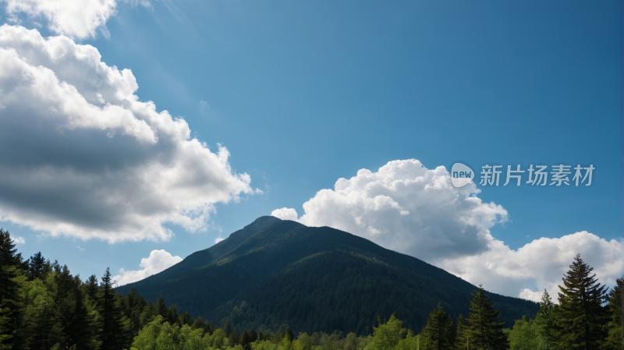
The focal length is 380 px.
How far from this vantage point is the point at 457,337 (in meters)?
72.6

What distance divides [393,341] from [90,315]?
54.3 m

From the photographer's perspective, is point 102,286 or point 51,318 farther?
point 102,286

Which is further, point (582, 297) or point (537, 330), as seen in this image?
point (537, 330)

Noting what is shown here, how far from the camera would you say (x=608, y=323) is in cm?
4822

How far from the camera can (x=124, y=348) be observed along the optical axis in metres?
77.2

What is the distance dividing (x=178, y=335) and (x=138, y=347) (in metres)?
7.33

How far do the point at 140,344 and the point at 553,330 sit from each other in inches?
2934

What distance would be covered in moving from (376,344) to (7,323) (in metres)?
59.4

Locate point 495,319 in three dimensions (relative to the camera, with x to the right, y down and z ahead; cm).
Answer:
(3039, 2387, 6238)

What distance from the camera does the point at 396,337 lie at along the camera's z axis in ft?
239

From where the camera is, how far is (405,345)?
7156 cm

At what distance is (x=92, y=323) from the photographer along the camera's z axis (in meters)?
63.4

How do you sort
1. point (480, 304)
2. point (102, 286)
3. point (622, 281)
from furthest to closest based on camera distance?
point (102, 286) > point (480, 304) > point (622, 281)

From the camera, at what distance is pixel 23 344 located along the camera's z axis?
52812 millimetres

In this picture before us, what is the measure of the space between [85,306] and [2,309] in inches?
563

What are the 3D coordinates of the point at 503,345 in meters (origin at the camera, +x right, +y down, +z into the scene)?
(30.95, 27.61, 60.94)

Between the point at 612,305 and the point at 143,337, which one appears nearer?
the point at 612,305

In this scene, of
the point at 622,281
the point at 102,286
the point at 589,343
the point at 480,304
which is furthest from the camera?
the point at 102,286

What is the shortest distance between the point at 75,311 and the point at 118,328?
13091mm

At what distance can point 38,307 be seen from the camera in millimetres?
57250

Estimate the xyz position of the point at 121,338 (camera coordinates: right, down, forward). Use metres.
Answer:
(-36.99, 31.77, 73.12)

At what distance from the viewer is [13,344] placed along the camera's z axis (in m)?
52.5
